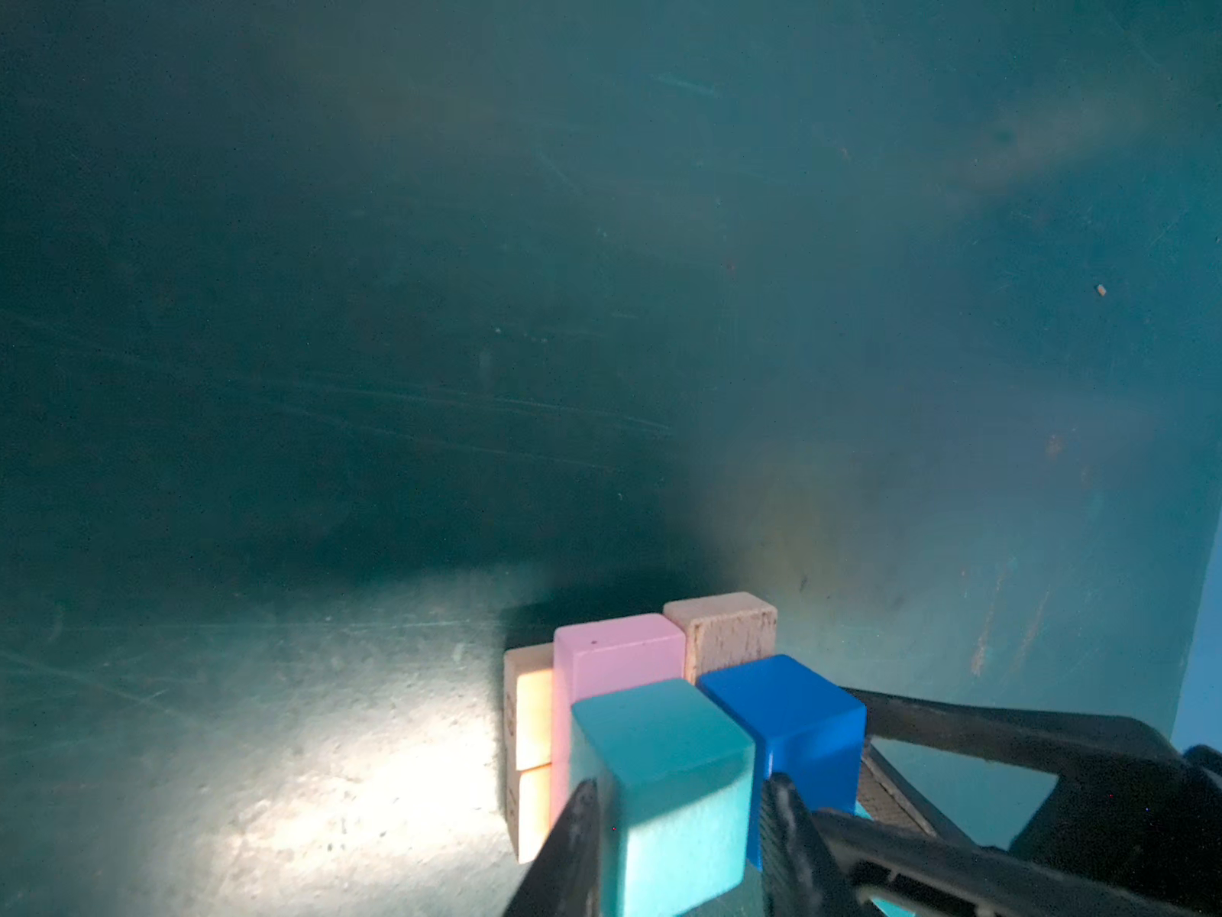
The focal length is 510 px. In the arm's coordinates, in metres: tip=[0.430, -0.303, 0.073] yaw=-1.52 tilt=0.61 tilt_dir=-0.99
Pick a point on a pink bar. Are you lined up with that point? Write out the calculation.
Pink bar: pixel (619, 656)
Going straight down, the gripper lands at: (671, 789)
Gap right in the picture ≈ 0.003 m
Gap up in the picture ≈ 0.013 m
Picture right, in the arm's axes = (cos(yaw), sin(yaw)) = (cos(-1.52), sin(-1.52)) = (0.051, -0.999)
Picture up, in the arm's axes = (-sin(yaw), cos(yaw)) = (0.999, 0.051)
Move = gap right · picture right + gap up · picture up = 0.003 · (0.051, -0.999) + 0.013 · (0.999, 0.051) = (0.013, -0.002) m
Goal = tip + move = (0.430, -0.303) + (0.013, -0.002) = (0.443, -0.305) m
Distance to move = √(0.013² + (-0.002)²) = 0.013 m
Lined up (within 0.02 m)? 0.013 < 0.02, so yes
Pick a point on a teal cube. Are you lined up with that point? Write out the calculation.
Teal cube: pixel (671, 778)
Going straight down, the gripper lands at: (671, 789)
Gap right in the picture ≈ 0.001 m
Gap up in the picture ≈ 0.002 m
Picture right, in the arm's axes = (cos(yaw), sin(yaw)) = (cos(-1.52), sin(-1.52)) = (0.051, -0.999)
Picture up, in the arm's axes = (-sin(yaw), cos(yaw)) = (0.999, 0.051)
Move = gap right · picture right + gap up · picture up = 0.001 · (0.051, -0.999) + 0.002 · (0.999, 0.051) = (0.002, -0.001) m
Goal = tip + move = (0.430, -0.303) + (0.002, -0.001) = (0.432, -0.304) m
Distance to move = √(0.002² + (-0.001)²) = 0.002 m
Lined up (within 0.02 m)? 0.002 < 0.02, so yes
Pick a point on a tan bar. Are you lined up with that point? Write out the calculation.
Tan bar: pixel (722, 635)
Going straight down, the gripper lands at: (671, 789)
Gap right in the picture ≈ 0.032 m
Gap up in the picture ≈ 0.011 m
Picture right, in the arm's axes = (cos(yaw), sin(yaw)) = (cos(-1.52), sin(-1.52)) = (0.051, -0.999)
Picture up, in the arm's axes = (-sin(yaw), cos(yaw)) = (0.999, 0.051)
Move = gap right · picture right + gap up · picture up = 0.032 · (0.051, -0.999) + 0.011 · (0.999, 0.051) = (0.013, -0.031) m
Goal = tip + move = (0.430, -0.303) + (0.013, -0.031) = (0.443, -0.334) m
Distance to move = √(0.013² + (-0.031)²) = 0.034 m
Lined up (within 0.02 m)? 0.034 ≥ 0.02, so no
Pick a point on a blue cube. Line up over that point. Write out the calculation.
Blue cube: pixel (790, 715)
Going straight down, the gripper lands at: (671, 789)
Gap right in the picture ≈ 0.034 m
Gap up in the picture ≈ 0.001 m
Picture right, in the arm's axes = (cos(yaw), sin(yaw)) = (cos(-1.52), sin(-1.52)) = (0.051, -0.999)
Picture up, in the arm's axes = (-sin(yaw), cos(yaw)) = (0.999, 0.051)
Move = gap right · picture right + gap up · picture up = 0.034 · (0.051, -0.999) + 0.001 · (0.999, 0.051) = (0.003, -0.034) m
Goal = tip + move = (0.430, -0.303) + (0.003, -0.034) = (0.433, -0.337) m
Distance to move = √(0.003² + (-0.034)²) = 0.034 m
Already lined up (within 0.02 m)? 0.034 ≥ 0.02, so no
